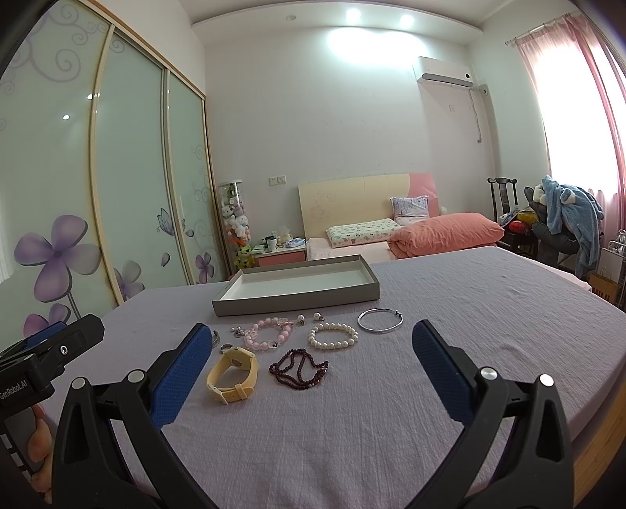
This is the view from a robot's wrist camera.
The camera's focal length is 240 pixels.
| 3D dist the cloth-covered table at (x=489, y=313) to point (x=209, y=180) (centimeters) | 250.5 |
| line length point (x=438, y=149) to point (x=421, y=124) (centimeters) | 33.7 |
| Euclidean point (x=291, y=313)–point (x=304, y=381) (centimeters) | 18.2 |
| camera range to the yellow watch (centimeters) | 27.2 |
